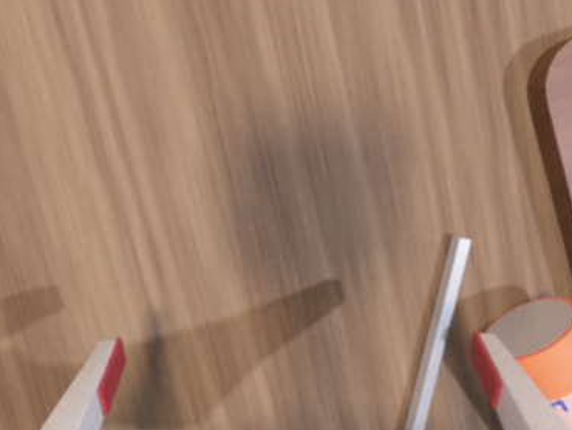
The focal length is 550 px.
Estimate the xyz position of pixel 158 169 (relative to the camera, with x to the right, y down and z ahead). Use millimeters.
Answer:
(-33, -12, 143)

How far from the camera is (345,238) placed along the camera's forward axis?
14.7 centimetres

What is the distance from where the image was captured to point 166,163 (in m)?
0.143

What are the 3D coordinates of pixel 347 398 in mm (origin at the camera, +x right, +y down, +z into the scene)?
(17, 51, 153)

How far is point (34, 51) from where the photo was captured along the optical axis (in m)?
0.138

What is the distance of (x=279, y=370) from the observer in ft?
0.495

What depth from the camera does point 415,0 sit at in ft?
0.460

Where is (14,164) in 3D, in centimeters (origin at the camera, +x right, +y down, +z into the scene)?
(-6.9, -1.3, 14.2)

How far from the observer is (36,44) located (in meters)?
0.138

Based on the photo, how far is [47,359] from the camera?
0.148 metres

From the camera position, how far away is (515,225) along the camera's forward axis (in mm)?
148

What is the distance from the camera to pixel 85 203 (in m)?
0.143

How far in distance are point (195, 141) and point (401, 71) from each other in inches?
2.20
